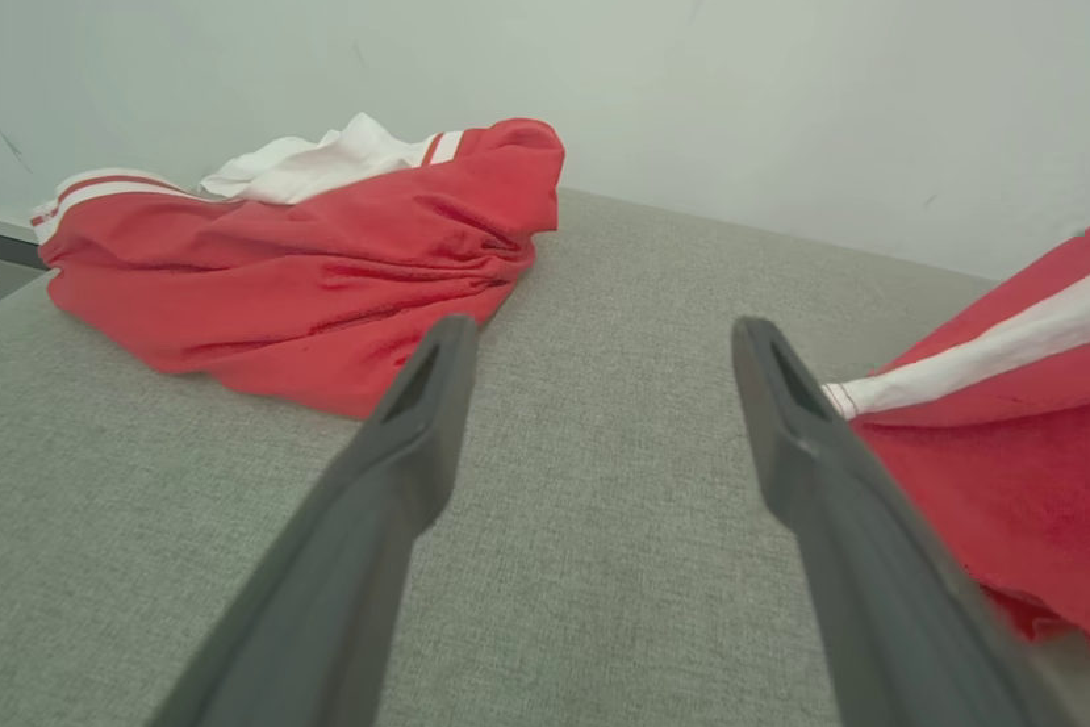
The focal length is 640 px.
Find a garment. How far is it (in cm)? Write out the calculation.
Pixel: (267, 293)
Endpoints: (88, 323), (555, 226)
Size in the image = sqrt((555 - 88)^2 + (323 - 226)^2) = 477 px
Real size ≈ 21.4 cm
Distance from the camera = focal length * real size / size in the image = 640 * 21.4 / 477 = 28.7 cm
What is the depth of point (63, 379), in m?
0.26
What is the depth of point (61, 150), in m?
0.74
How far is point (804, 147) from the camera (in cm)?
61.0
